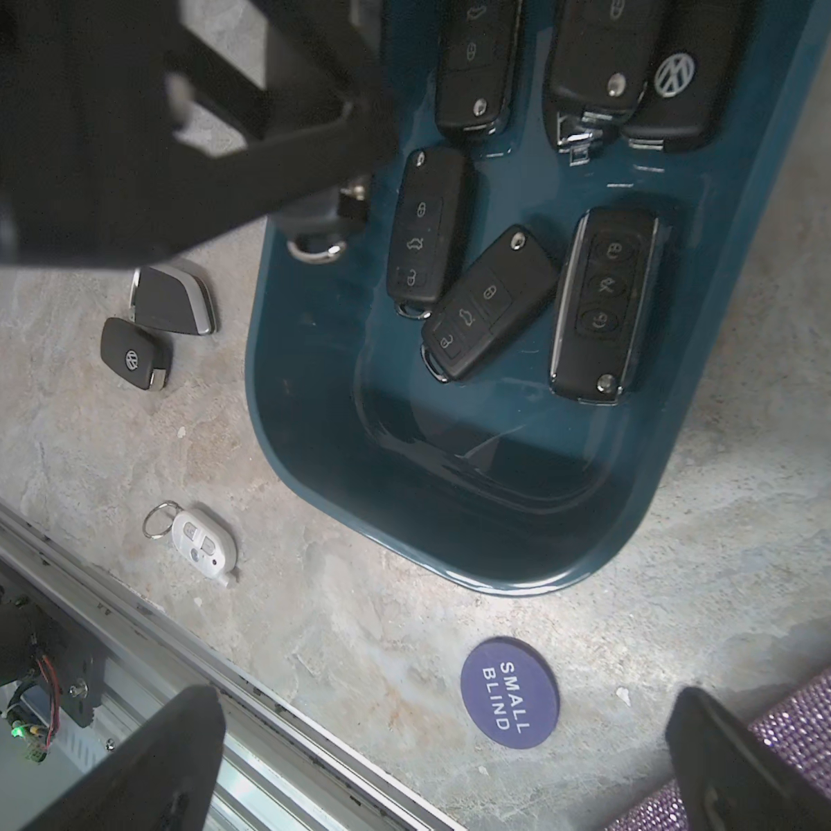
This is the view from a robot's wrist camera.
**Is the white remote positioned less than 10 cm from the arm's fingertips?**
no

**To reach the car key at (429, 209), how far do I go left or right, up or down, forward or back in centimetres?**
0.8 cm to the left; 7.9 cm up; 16.9 cm forward

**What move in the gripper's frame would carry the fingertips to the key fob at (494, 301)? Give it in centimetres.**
2.0 cm to the right; 4.6 cm up; 14.1 cm forward

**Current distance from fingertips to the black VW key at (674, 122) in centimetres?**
approximately 18.7 cm

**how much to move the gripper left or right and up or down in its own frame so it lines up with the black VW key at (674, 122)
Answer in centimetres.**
8.0 cm to the right; 10.6 cm up

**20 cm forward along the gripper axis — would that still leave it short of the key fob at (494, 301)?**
no

